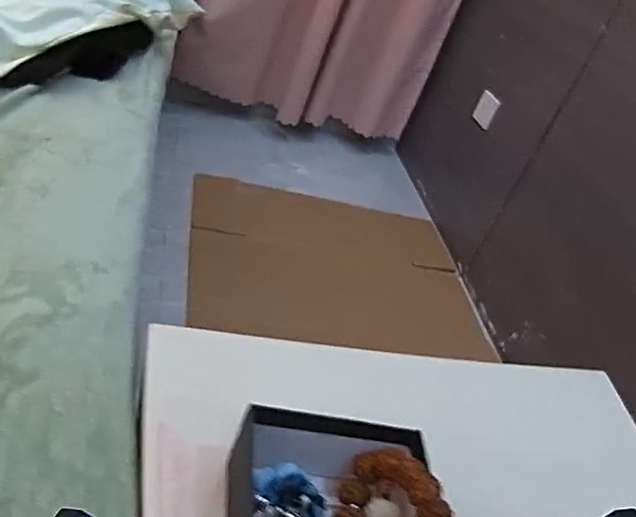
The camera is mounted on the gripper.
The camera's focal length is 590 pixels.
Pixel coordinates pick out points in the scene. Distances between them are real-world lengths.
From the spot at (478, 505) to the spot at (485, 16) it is 1.56 m.
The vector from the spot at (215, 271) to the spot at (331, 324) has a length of 0.27 m.
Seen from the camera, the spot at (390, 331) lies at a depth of 1.23 m.
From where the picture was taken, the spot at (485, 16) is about 1.59 m away.
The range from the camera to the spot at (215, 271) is 1.21 m.
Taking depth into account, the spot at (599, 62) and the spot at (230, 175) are 0.96 m apart.
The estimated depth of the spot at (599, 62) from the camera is 1.12 m.
